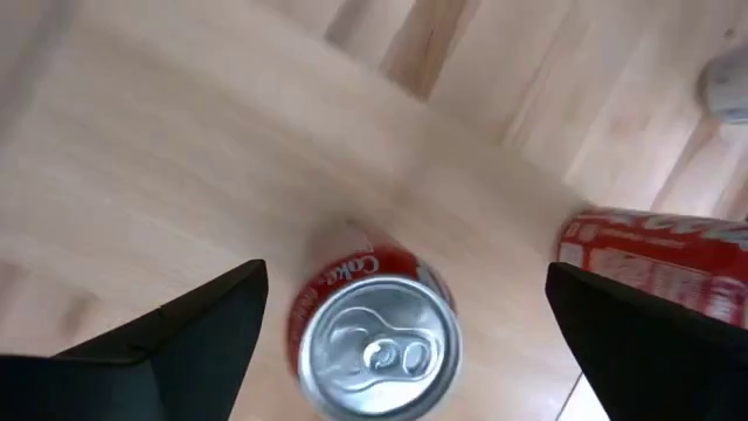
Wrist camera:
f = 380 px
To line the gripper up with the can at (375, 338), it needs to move 1.2 cm left.
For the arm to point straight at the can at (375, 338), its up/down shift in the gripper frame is 2.8 cm down.
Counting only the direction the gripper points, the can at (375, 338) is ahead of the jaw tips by 0.8 cm.
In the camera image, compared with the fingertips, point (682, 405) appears lower.
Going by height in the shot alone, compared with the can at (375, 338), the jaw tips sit higher.
